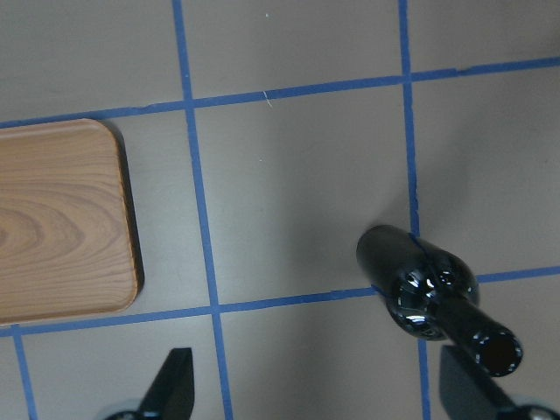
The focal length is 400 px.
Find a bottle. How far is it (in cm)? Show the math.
Pixel: (429, 289)
Endpoints: (420, 338), (460, 260)
Apparent span = sqrt((460 - 420)^2 + (338 - 260)^2) = 88 px
True span: about 6.9 cm
Depth = focal length * true span / apparent span = 400 * 6.9 / 88 = 31.4 cm
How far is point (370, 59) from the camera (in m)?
0.444
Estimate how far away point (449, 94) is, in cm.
44.9
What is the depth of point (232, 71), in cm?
44.7
